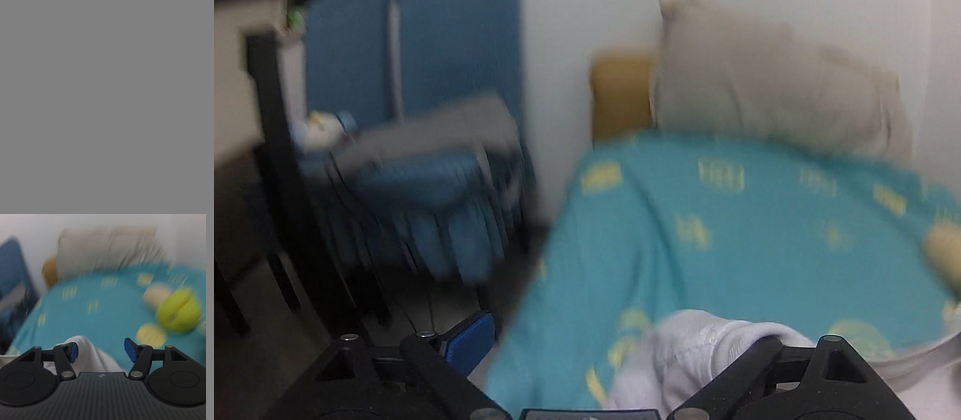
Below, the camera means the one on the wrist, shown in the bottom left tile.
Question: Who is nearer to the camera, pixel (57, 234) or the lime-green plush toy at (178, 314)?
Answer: The lime-green plush toy at (178, 314) is the nearer one.

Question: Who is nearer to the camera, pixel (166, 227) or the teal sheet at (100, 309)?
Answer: The teal sheet at (100, 309) is the nearer one.

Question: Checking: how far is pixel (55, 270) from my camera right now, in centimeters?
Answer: 69 centimeters, roughly.

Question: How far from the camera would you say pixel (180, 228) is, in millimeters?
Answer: About 565 millimeters from the camera.

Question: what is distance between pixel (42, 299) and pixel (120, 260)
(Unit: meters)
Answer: Estimated: 0.47 meters.

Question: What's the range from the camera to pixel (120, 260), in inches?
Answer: 23 inches or so.

